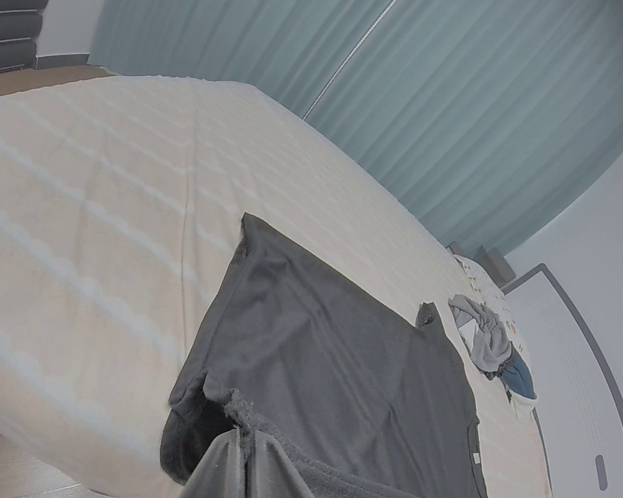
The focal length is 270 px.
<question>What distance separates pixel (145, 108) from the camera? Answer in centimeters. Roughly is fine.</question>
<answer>42 centimeters</answer>
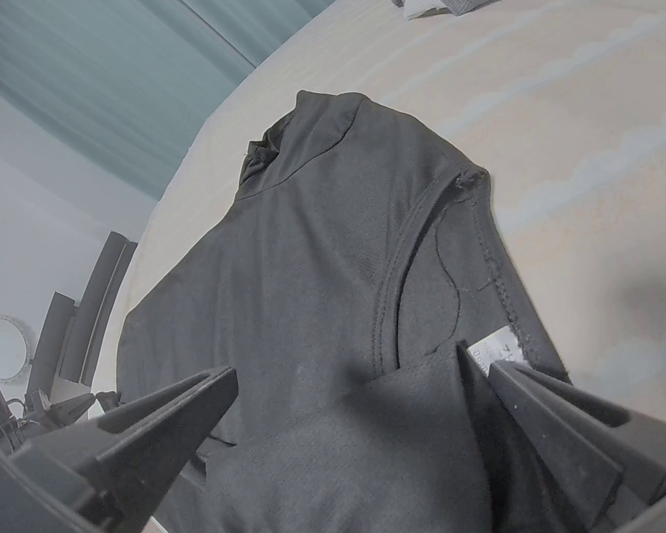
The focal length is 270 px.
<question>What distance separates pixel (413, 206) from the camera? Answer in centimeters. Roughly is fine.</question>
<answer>13 centimeters</answer>
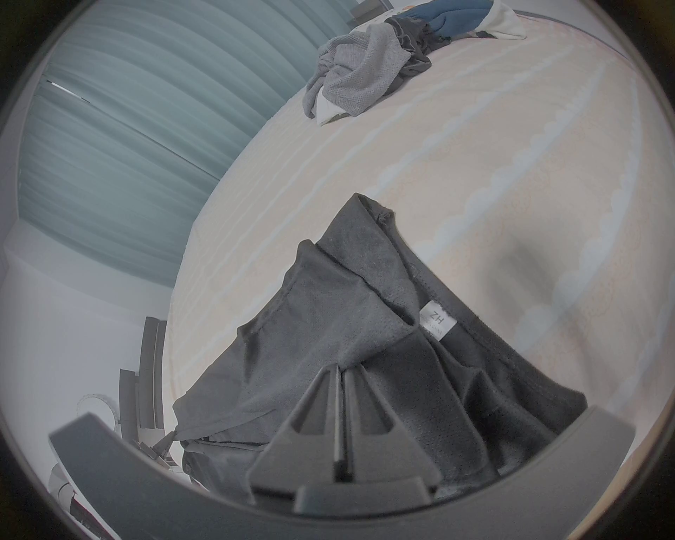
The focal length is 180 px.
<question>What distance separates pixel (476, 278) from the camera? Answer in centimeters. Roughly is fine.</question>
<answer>9 centimeters</answer>
